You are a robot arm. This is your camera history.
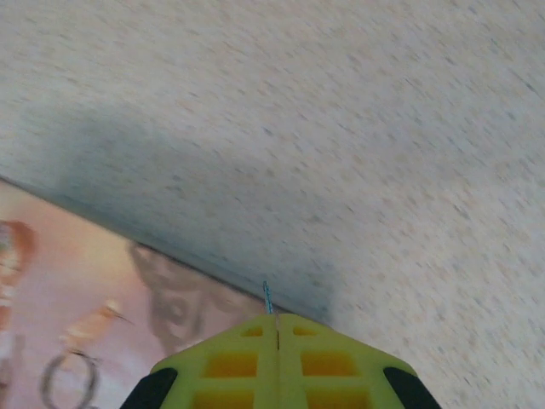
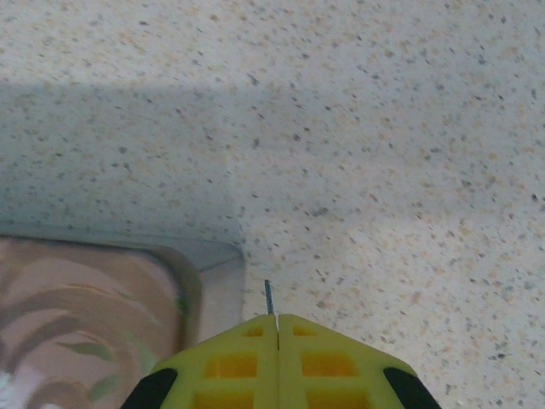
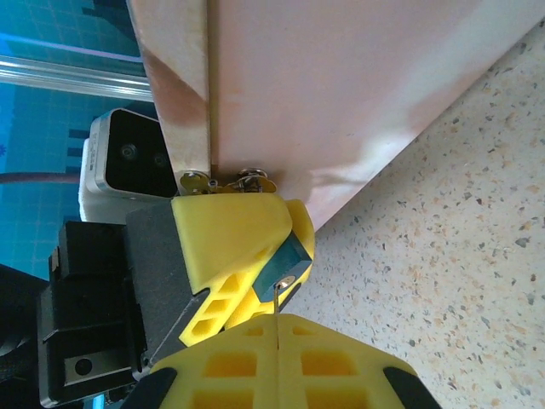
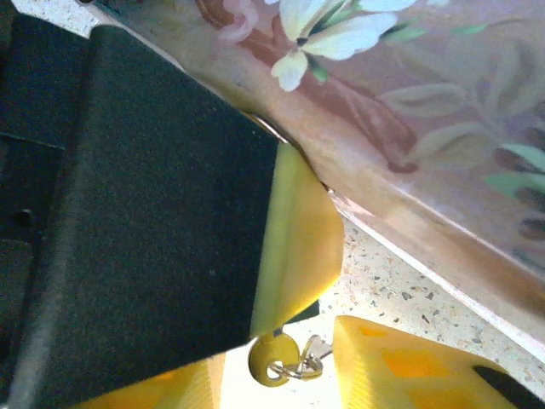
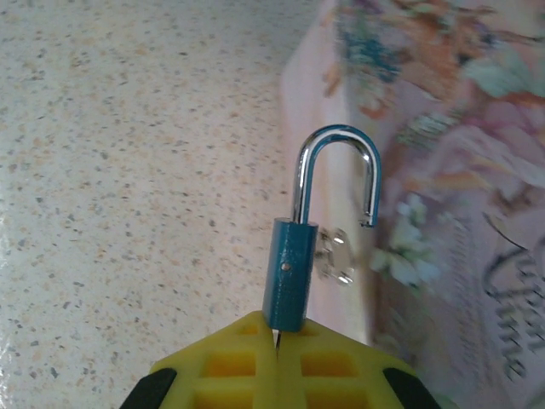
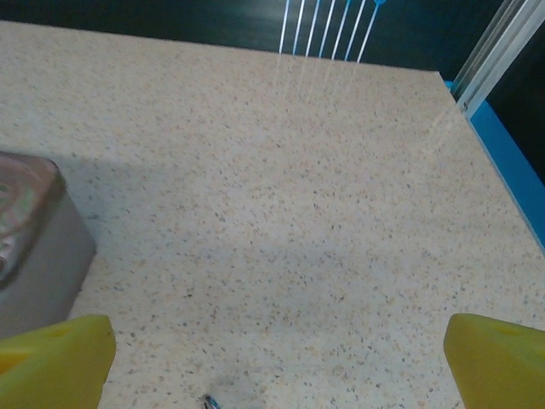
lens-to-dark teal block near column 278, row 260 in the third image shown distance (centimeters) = 11.3
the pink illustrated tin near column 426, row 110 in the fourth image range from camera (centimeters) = 5.4
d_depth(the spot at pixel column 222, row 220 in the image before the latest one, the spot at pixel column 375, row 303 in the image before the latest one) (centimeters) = 7.1
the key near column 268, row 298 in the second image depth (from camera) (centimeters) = 16.2
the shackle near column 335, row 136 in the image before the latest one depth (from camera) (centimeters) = 7.5
